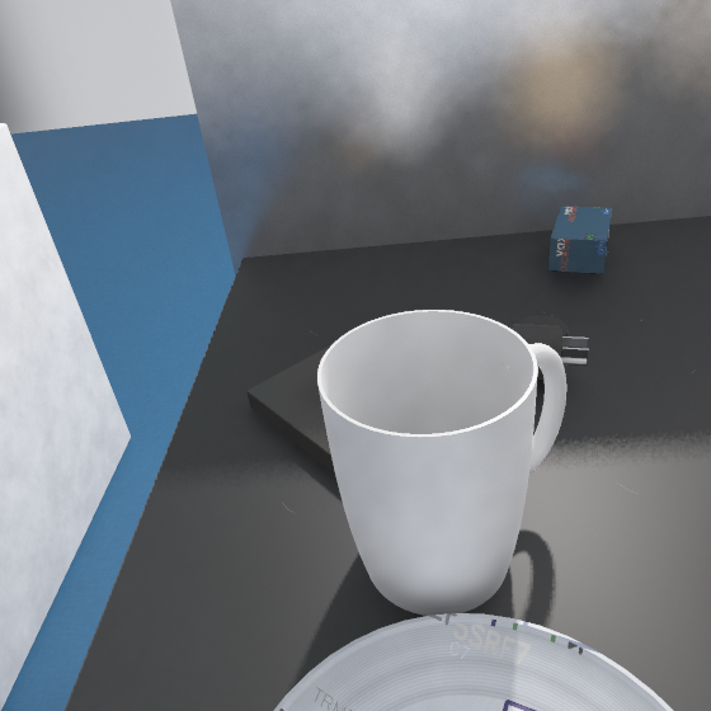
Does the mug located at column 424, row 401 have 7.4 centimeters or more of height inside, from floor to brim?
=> yes
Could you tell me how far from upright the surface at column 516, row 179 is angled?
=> 0°
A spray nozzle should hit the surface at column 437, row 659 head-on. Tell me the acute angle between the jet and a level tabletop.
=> 63°
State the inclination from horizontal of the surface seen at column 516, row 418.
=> 90°
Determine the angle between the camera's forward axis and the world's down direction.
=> 56°
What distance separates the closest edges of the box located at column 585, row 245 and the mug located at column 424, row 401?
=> 24.6 centimeters
